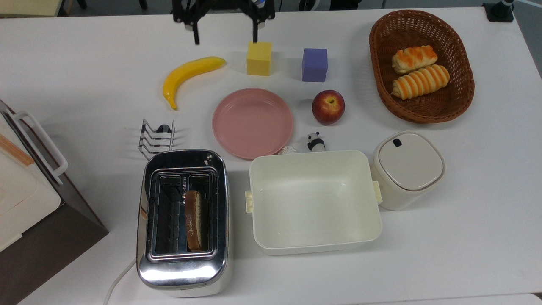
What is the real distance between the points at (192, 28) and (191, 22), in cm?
1.6
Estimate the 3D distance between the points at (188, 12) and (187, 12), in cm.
0.2
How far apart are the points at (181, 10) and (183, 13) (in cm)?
1.7
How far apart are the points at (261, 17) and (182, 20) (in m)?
0.119
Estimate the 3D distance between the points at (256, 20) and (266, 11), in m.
0.021
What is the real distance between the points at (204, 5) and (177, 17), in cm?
4.7
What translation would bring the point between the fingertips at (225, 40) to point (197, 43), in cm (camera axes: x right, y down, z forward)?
-4.3, 1.0, -1.4
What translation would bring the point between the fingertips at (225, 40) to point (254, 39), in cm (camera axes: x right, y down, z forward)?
4.7, 0.1, -0.9
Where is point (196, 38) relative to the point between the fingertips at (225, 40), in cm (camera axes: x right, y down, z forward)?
-4.3, 0.4, -2.2
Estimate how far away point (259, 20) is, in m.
0.574
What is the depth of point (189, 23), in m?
0.566
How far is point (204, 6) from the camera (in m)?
0.538
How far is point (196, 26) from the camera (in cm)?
58.3
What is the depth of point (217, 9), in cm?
55.2
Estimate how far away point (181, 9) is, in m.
0.545
